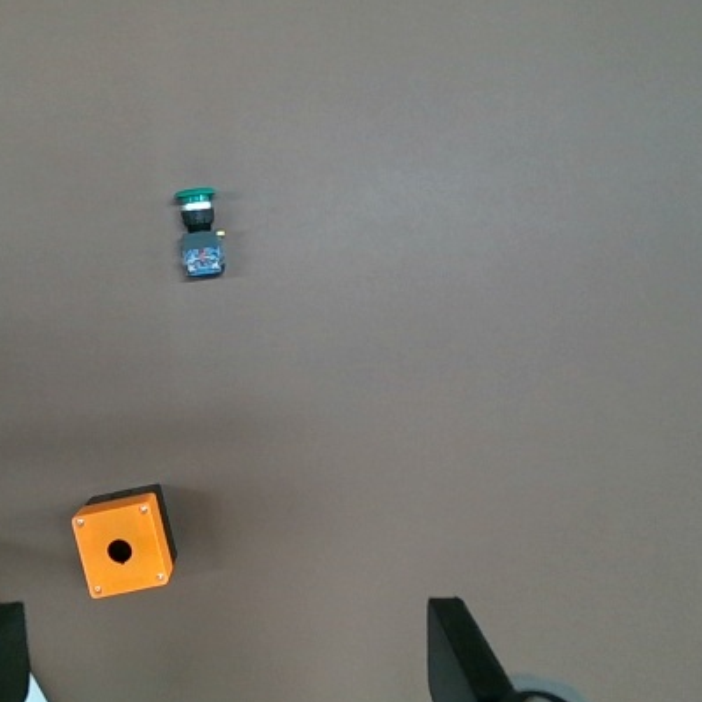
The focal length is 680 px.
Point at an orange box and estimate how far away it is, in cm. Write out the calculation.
Pixel: (121, 529)
Edges: (113, 494), (136, 590)
Size in pixels = √((136 - 113)² + (590 - 494)²) = 99 px
True size ≈ 8.8 cm
Distance from the camera = focal length · true size / size in pixels = 680 · 8.8 / 99 = 60.4 cm
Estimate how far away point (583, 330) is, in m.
0.636
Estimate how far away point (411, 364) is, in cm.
64.1
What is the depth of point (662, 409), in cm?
64.3
